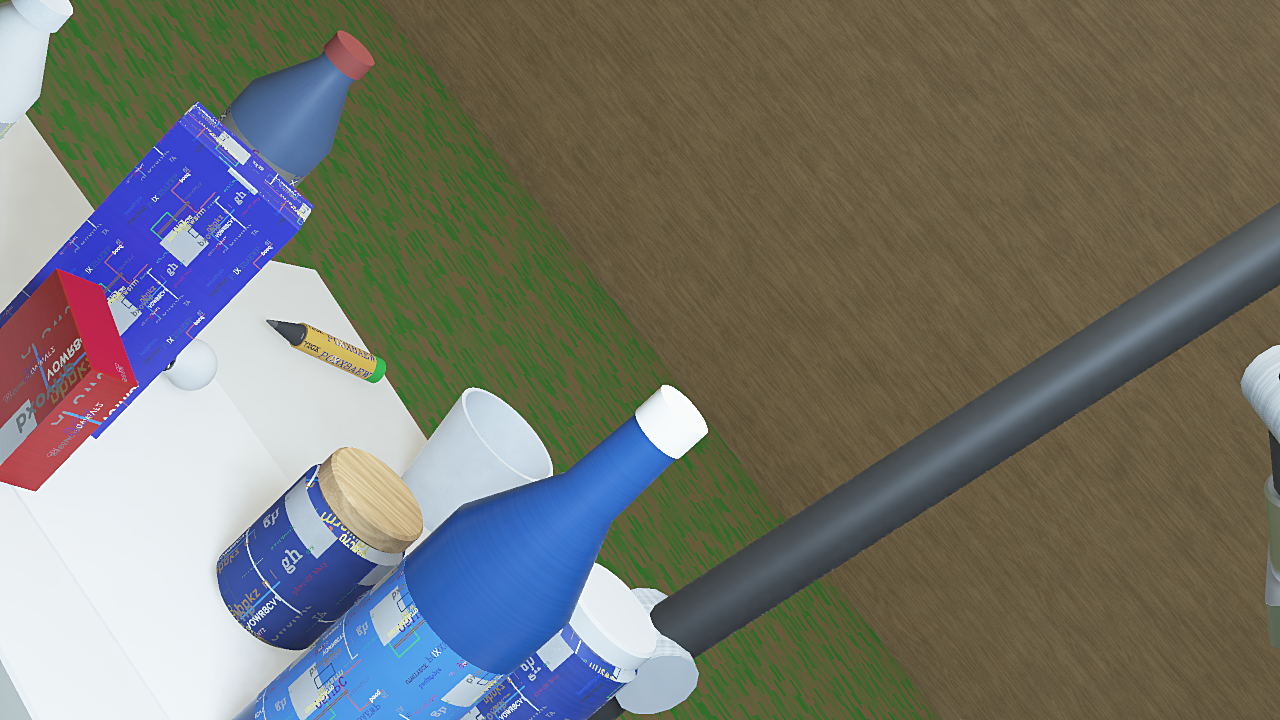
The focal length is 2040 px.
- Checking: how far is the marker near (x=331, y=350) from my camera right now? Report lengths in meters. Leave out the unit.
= 1.41
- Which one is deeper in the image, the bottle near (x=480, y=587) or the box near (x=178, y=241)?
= box
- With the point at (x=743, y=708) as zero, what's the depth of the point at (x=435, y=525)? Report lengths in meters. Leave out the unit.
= -2.11
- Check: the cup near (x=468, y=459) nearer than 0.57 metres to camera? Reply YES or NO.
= NO
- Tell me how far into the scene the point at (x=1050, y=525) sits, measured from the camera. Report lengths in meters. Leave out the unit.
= 4.10
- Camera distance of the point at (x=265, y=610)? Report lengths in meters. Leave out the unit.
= 1.11
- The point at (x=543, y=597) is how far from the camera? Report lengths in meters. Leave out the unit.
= 0.94
